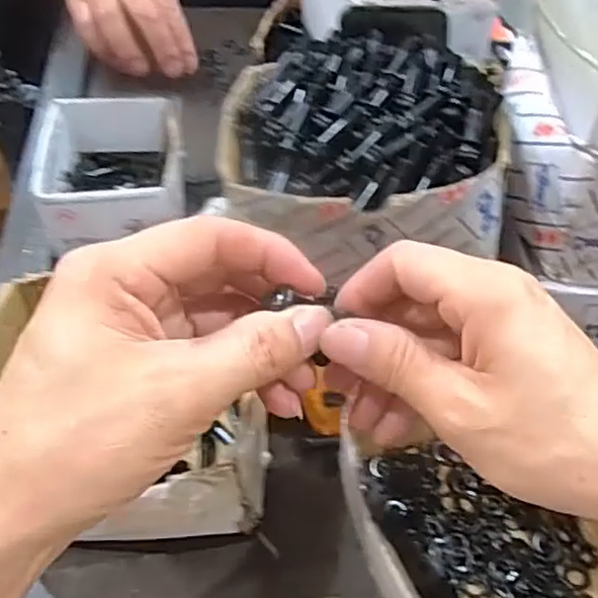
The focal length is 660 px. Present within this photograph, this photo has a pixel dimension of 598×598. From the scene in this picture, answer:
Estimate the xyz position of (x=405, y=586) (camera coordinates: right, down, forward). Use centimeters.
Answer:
(4.7, 12.3, 27.3)

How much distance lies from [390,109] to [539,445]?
22.1 centimetres

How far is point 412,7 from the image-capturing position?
1.600 feet

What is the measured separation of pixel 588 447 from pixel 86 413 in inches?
6.11

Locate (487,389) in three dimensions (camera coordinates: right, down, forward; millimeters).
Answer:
(65, 31, 217)

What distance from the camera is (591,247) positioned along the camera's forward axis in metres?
0.348

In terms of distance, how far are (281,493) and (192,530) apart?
6.0 cm

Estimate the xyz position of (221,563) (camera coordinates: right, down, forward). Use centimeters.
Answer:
(-3.9, 14.5, 36.7)

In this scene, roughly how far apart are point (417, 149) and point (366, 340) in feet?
0.443

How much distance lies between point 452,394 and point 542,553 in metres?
0.183

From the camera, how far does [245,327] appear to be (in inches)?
9.19

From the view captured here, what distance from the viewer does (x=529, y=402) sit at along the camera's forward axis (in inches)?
8.10

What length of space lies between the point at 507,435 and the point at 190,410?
10.3 cm

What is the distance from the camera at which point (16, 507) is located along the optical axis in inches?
8.09

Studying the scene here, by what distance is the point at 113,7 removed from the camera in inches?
25.71

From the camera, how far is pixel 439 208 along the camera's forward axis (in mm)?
314

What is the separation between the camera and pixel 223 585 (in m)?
0.360

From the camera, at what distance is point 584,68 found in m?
0.301
